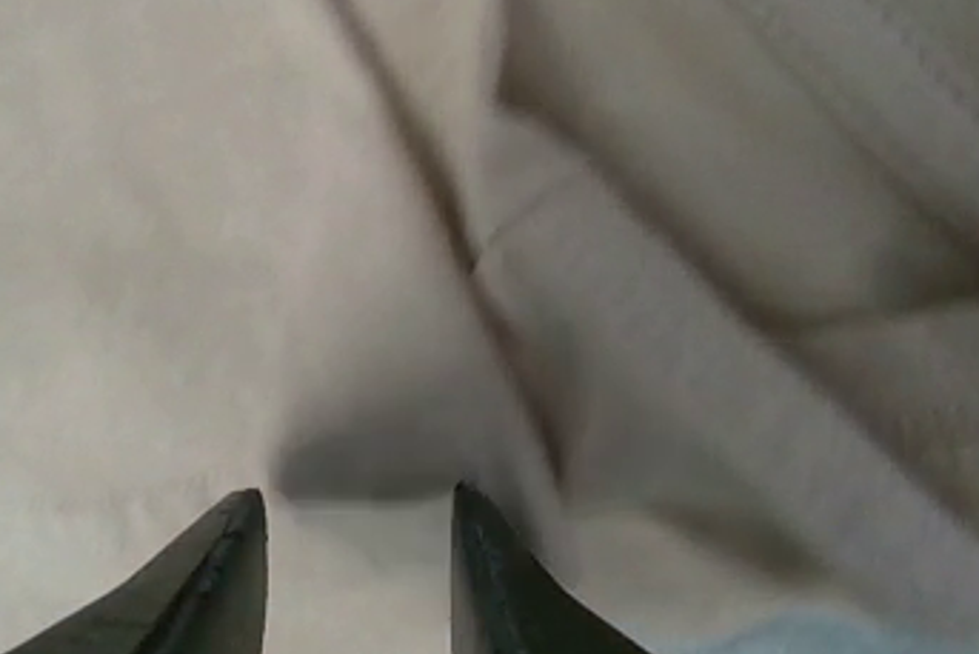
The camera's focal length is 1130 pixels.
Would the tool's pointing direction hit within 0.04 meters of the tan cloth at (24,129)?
Nope
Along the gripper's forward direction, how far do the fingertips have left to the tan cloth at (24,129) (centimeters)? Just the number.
3.5
